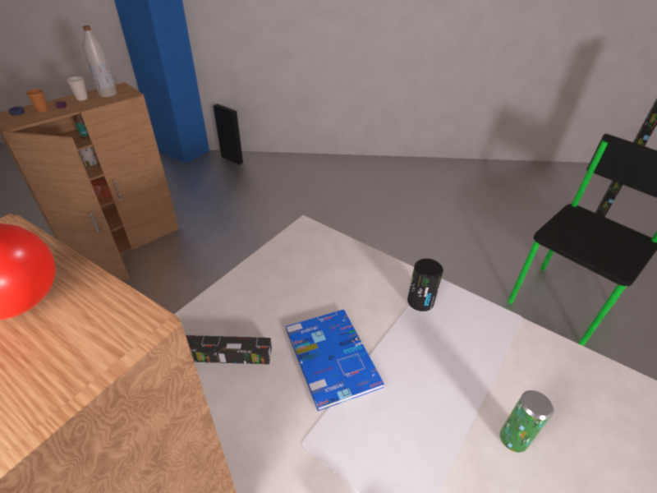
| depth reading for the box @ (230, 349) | 35.4 inches |
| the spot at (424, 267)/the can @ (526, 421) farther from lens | The spot at (424, 267) |
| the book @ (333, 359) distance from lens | 35.9 inches |
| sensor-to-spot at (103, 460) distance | 13.7 inches |
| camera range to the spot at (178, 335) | 14.6 inches |
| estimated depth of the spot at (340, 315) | 39.5 inches |
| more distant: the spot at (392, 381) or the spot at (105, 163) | The spot at (105, 163) |
